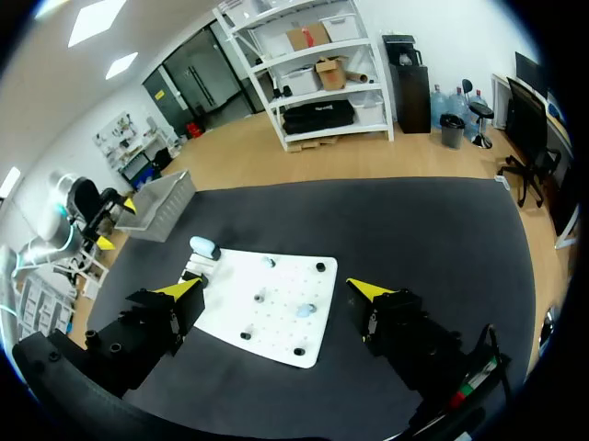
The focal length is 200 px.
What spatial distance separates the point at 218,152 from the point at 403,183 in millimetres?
2994

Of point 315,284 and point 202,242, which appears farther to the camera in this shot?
point 202,242

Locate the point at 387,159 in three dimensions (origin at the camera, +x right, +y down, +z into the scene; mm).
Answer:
(905, -473, 1441)

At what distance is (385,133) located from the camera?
1673 millimetres

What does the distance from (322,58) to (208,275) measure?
1777 millimetres

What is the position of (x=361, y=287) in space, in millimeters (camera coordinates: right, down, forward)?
(43, 39, 94)

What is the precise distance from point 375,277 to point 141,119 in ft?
17.769

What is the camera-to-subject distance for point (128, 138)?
321.9cm

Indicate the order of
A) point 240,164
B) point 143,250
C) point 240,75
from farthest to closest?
point 240,75, point 240,164, point 143,250

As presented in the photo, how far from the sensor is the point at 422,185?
11.56 inches

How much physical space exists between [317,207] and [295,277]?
142 millimetres

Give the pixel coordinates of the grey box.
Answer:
[164,193]

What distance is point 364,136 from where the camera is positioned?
1766mm

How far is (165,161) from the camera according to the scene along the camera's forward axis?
383.5 cm

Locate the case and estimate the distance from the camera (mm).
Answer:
[203,245], 328 mm

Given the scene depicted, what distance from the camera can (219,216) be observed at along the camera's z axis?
1.492 feet

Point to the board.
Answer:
[267, 303]

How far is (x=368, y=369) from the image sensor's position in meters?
0.157

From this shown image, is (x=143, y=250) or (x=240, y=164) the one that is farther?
(x=240, y=164)

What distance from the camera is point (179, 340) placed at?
0.066m
